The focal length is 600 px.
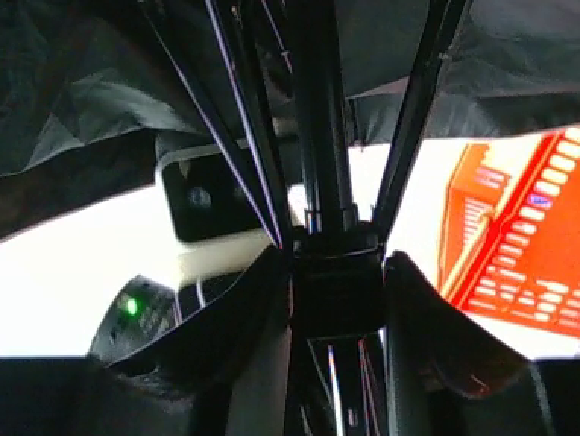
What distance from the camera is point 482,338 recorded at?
0.087 meters

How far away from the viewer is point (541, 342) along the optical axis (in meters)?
0.688

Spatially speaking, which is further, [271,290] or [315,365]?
[315,365]

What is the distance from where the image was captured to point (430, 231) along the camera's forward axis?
2.950ft

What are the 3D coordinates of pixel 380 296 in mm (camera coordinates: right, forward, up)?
(20, 129, -17)

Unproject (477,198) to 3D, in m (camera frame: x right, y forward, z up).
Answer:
(0.283, 0.876, 0.030)

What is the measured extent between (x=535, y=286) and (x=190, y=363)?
61.6 centimetres

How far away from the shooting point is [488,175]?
2.836ft

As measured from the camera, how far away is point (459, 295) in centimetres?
64.9

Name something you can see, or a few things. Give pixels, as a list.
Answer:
- ribs [445, 23]

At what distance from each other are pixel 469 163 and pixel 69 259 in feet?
2.057

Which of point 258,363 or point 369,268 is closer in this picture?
point 258,363

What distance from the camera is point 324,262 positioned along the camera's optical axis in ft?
0.418

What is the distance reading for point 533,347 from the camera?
0.700 meters

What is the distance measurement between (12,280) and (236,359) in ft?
3.209

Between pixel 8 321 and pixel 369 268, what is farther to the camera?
pixel 8 321

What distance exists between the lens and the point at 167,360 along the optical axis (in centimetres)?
8.0

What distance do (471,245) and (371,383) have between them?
0.508 meters
